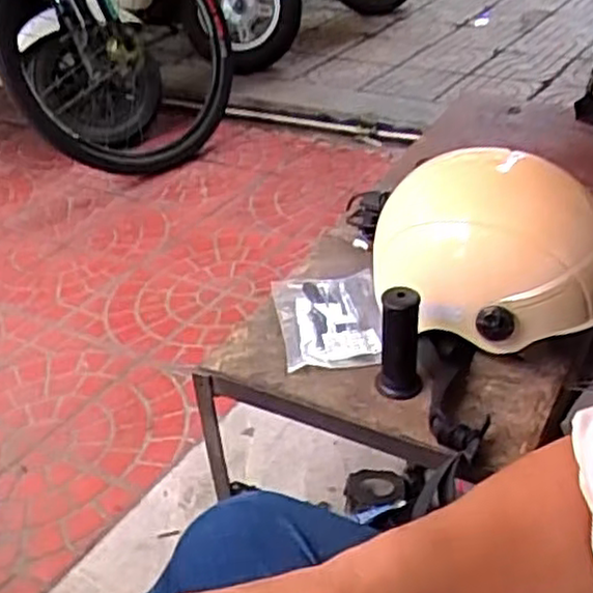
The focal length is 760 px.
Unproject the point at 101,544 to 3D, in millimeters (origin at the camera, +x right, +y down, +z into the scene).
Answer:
(-271, 344, 1052)

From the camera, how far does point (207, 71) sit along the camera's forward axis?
266.5 centimetres

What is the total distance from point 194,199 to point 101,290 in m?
0.420

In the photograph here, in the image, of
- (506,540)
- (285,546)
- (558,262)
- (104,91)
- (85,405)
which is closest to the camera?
(506,540)

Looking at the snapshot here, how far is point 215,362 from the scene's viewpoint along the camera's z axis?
797 mm

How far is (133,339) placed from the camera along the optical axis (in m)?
1.473

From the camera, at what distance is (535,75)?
2388 mm

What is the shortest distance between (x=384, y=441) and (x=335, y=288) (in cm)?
22.8

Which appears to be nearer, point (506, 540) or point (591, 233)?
point (506, 540)

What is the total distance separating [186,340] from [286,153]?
870 mm

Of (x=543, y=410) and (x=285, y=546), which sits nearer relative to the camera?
(x=285, y=546)

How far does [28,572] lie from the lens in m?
1.032

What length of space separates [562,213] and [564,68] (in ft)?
6.018

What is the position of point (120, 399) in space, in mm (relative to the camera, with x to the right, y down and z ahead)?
(-307, 180, 1334)

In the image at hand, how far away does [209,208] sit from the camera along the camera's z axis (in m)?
1.907

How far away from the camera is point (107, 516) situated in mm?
1081

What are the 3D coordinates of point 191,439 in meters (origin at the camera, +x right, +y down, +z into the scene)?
(-0.167, 0.227, 1.207)

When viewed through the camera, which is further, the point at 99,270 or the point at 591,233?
the point at 99,270

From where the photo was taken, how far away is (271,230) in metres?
1.780

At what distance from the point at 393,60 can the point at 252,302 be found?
145.0 cm

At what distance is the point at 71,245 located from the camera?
1.823 meters

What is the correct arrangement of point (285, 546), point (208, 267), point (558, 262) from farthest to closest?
point (208, 267), point (558, 262), point (285, 546)

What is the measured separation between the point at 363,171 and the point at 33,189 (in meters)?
0.906
